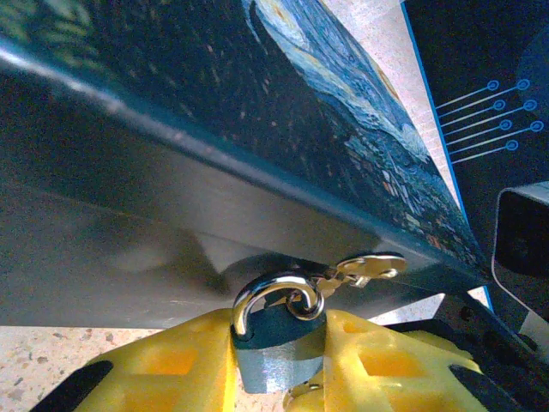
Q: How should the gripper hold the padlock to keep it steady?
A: Firmly by the sides of its body
Q: What distance is the point at pixel (371, 269) from the camera at (centimeters)? Just the number.
A: 8.3
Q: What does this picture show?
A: A yellow-fingered gripper is holding a padlock beside a dark object with a swirling blue painted design on top.
Q: From this vantage point, how far off is the padlock at pixel (276, 347) (centimeters)? Just the number.
A: 8.1
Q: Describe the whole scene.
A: Two yellow gripper fingers hold a padlock with a shiny curved shackle against the side of a dark, glossy object. The top of that object is decorated with a swirling blue painting in the style of Starry Night. A speckled pale surface lies below, and a dark panel with blue and white line graphics is at the upper right.
Q: In terms of depth, which comes first from the camera: pixel (27, 364) or pixel (395, 367)?
A: pixel (395, 367)
Q: Guess how far pixel (120, 269) is from the lens. Use centimeters. Just the number.
A: 7.7
